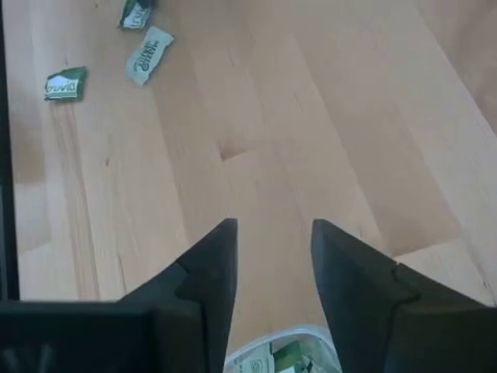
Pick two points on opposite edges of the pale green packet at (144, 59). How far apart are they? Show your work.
Physical size ≈ 5.7 cm
Opposite edges: (132, 78), (163, 31)
Size in pixels = √((163 − 132)² + (78 − 31)²) = 56 px
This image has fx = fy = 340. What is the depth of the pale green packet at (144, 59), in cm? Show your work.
Distance from the camera = focal length × physical size / size in pixels = 340 × 5.7 / 56 = 34.6 cm
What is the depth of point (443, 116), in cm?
23.6
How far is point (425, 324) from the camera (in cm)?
5.1
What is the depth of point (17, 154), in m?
0.367
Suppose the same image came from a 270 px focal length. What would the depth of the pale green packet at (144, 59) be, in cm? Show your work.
Distance from the camera = focal length × physical size / size in pixels = 270 × 5.7 / 56 = 27.5 cm
